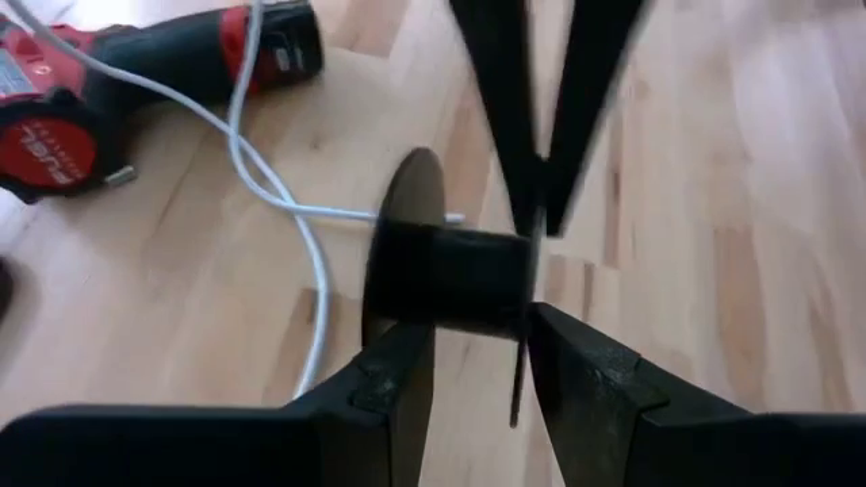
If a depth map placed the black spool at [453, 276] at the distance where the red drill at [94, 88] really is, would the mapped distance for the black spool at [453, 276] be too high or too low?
Too high
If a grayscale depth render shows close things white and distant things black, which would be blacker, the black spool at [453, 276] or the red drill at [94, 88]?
The red drill
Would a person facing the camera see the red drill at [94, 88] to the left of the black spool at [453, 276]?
No
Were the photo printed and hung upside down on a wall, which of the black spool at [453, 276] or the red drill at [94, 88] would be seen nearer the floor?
The red drill
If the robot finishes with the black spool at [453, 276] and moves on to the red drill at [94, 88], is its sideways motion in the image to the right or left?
Left
